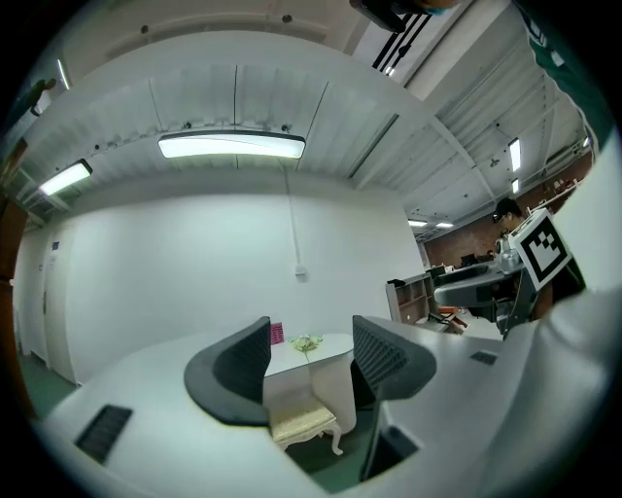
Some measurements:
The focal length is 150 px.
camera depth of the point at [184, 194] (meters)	1.2
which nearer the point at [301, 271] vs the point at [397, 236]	point at [301, 271]
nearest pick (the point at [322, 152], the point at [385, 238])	point at [322, 152]
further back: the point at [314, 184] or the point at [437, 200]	point at [437, 200]
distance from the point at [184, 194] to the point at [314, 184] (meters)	1.4
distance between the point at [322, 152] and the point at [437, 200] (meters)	3.2
